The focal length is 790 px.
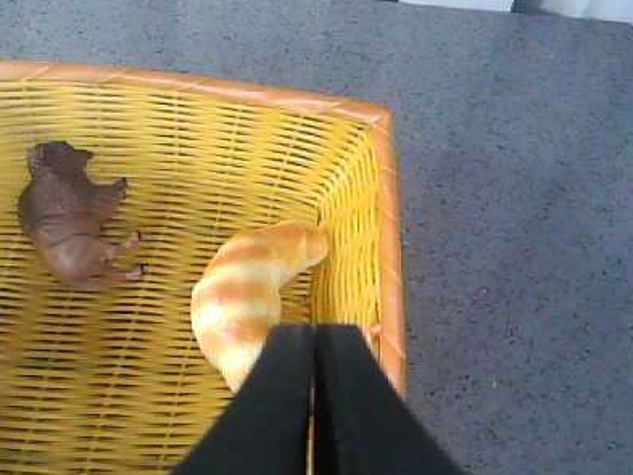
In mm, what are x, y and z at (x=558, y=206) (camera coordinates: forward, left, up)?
(549, -167, 21)

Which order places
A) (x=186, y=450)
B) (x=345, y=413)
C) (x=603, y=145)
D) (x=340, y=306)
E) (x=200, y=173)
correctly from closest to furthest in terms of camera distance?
(x=345, y=413)
(x=186, y=450)
(x=340, y=306)
(x=200, y=173)
(x=603, y=145)

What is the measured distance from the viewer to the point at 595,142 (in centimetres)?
58.8

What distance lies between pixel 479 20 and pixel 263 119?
0.839ft

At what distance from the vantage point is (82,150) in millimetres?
472

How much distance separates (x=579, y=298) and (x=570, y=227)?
5.6 cm

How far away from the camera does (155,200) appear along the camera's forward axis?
19.48 inches

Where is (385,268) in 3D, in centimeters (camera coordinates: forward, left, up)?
(42.5, -3.7, -1.6)

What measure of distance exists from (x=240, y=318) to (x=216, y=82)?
15.2 cm

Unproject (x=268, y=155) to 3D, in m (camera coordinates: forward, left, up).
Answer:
(0.500, 0.031, 0.052)

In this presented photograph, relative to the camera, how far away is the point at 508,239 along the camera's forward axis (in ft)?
1.729

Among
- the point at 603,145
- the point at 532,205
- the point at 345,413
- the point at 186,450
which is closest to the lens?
the point at 345,413

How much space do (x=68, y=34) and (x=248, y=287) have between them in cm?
27.3

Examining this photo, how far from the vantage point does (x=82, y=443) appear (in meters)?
0.409

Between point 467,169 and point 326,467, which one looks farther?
point 467,169

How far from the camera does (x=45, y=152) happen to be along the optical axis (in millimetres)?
460

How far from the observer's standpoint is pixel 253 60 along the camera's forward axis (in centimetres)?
58.8

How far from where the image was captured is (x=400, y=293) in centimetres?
41.5

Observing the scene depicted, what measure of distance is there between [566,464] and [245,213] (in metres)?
0.235

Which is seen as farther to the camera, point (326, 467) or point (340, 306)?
point (340, 306)

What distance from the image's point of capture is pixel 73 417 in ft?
1.365

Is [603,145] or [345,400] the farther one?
[603,145]

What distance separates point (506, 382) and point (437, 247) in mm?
96
